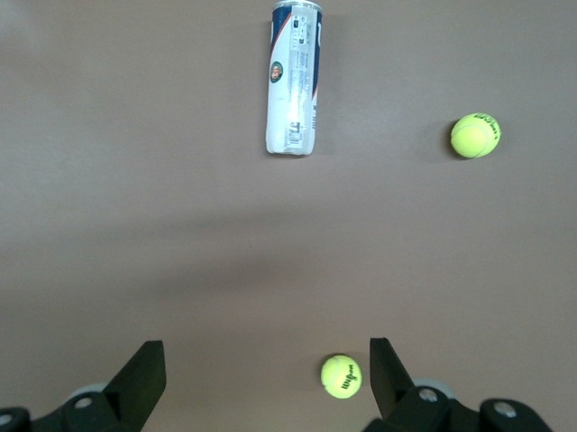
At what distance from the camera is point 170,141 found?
58.8cm

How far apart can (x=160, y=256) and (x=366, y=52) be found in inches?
19.30

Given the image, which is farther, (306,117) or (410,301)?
(410,301)

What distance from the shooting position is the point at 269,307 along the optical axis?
0.63 metres

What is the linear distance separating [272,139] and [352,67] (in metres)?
0.18

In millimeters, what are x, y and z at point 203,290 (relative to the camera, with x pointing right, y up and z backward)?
(-157, -132, -628)

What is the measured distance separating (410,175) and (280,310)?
326 millimetres

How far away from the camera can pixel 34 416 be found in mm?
684

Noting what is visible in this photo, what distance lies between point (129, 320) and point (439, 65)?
2.287ft

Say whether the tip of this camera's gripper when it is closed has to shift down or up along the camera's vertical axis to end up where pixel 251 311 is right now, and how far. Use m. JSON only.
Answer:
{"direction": "down", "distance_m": 0.111}

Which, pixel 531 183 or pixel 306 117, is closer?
pixel 306 117

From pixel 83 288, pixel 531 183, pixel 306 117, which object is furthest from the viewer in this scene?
pixel 83 288

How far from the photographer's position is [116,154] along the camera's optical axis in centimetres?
59.6

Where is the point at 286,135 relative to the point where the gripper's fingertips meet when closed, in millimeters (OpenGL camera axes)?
(4, 180, -348)

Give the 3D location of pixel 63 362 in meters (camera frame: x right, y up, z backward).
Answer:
(-0.436, -0.279, -0.663)

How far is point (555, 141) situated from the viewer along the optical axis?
56.2 cm

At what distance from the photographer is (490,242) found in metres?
0.59

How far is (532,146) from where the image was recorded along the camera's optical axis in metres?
0.56

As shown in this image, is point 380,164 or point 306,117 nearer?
point 306,117

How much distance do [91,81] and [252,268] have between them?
0.42 m

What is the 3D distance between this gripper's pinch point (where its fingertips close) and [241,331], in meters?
0.50

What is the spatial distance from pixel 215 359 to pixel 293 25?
0.58 metres

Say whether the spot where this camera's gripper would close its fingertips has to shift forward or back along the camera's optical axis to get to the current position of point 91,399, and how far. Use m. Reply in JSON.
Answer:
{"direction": "back", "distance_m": 0.059}

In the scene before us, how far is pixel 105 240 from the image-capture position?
62.1 cm

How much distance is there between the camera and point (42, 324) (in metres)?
0.65

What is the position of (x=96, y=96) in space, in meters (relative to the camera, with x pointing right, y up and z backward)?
(-0.326, 0.203, -0.581)

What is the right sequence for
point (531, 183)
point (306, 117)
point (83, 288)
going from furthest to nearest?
point (83, 288) > point (531, 183) > point (306, 117)
